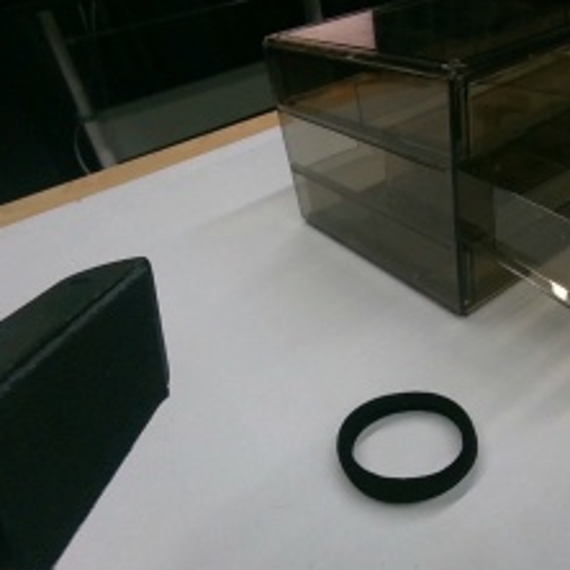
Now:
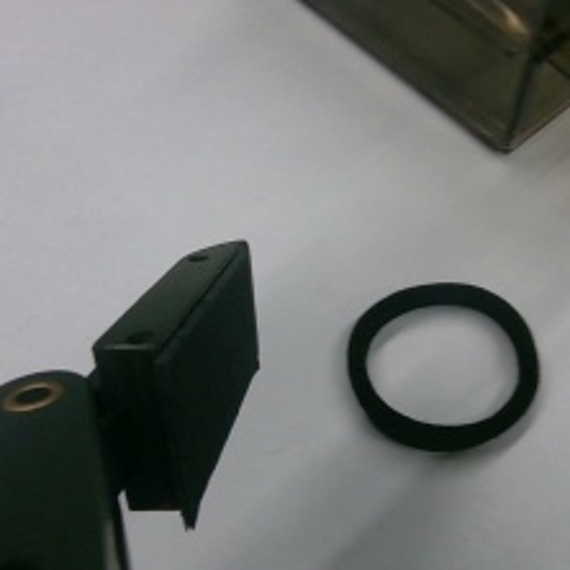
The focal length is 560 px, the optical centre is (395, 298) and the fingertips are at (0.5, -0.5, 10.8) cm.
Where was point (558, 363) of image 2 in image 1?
[496, 445]
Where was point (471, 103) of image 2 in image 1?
[437, 286]
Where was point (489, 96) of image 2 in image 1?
[445, 278]
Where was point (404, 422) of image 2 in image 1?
[376, 478]
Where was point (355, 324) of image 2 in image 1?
[345, 419]
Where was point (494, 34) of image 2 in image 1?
[437, 236]
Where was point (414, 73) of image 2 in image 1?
[402, 272]
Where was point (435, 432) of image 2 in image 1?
[396, 483]
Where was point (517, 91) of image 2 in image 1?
[457, 270]
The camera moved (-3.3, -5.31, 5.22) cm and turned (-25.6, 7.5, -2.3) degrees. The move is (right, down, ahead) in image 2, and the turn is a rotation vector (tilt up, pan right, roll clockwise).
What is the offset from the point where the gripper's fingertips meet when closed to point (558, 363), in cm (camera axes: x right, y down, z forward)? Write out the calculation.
In image 1: (496, 445)
Lens distortion: small
Corrected for the turn = (496, 445) rotated by (25.6, -7.5, 2.3) degrees = (419, 192)
Parallax in y = 192 - 363 = -171 px
Pixels from centre = 192 - 298 = -106 px
Depth = (focal length · move down - pixels from centre · move ahead) / parallax = (560 · (-5.31) - (-106) · 5.22) / (-171) = (-2973.6 - (-553.32)) / (-171) = -2420.28 / (-171) = 14.2 cm
Right of the camera = (x - centre x) · depth / focal length = (558 - 395) · 14.2 / 560 = 4.1 cm
Down from the camera = (y - centre y) · depth / focal length = (363 - 298) · 14.2 / 560 = 1.6 cm
From the fingertips = (right, down, depth) - fingertips = (4.1, 1.6, 14.2) - (0.5, -0.5, 10.8) = (3.6, 2.1, 3.4) cm
Between the fingers? no
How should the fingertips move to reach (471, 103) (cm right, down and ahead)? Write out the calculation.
In image 1: (437, 286)
Lens distortion: small
Corrected for the turn = (437, 286) rotated by (25.6, -7.5, 2.3) degrees = (369, 15)
Parallax in x = 369 - 471 = -102 px
Pixels from centre = 369 - 395 = -26 px
Depth = (focal length · move right - pixels from centre · move ahead) / parallax = (560 · (-3.3) - (-26) · 5.22) / (-102) = (-1848 - (-135.72)) / (-102) = -1712.28 / (-102) = 16.8 cm
Right of the camera = (x - centre x) · depth / focal length = (471 - 395) · 16.8 / 560 = 2.3 cm
Down from the camera = (y - centre y) · depth / focal length = (103 - 298) · 16.8 / 560 = -5.8 cm
From the fingertips = (right, down, depth) - fingertips = (2.3, -5.8, 16.8) - (0.5, -0.5, 10.8) = (1.8, -5.3, 6.0) cm
Between the fingers? no
